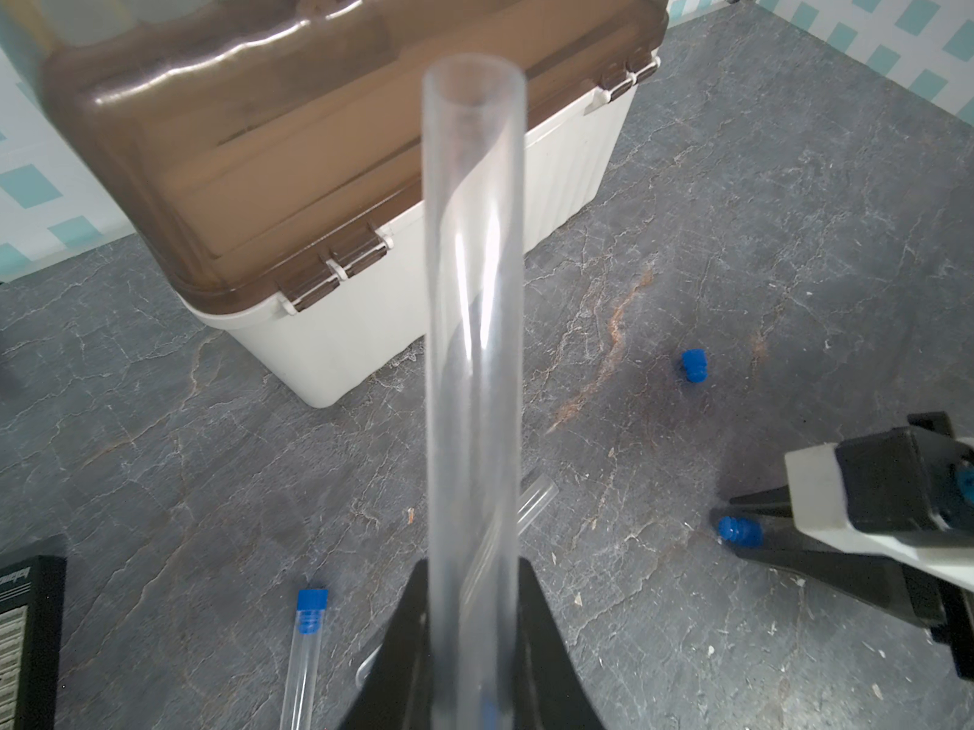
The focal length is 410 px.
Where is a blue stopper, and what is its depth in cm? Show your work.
Position in the image: (741, 530)
Opposite edges: (717, 528), (762, 535)
Apparent span = sqrt((762 - 717)^2 + (535 - 528)^2) = 46 px
True span ≈ 2.8 cm
Distance = focal length * true span / apparent span = 410 * 2.8 / 46 = 25.0 cm
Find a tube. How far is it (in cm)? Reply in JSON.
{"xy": [311, 599], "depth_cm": 23.2}
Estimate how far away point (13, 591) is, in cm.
22.6
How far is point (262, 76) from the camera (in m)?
0.130
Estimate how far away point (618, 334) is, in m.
0.327
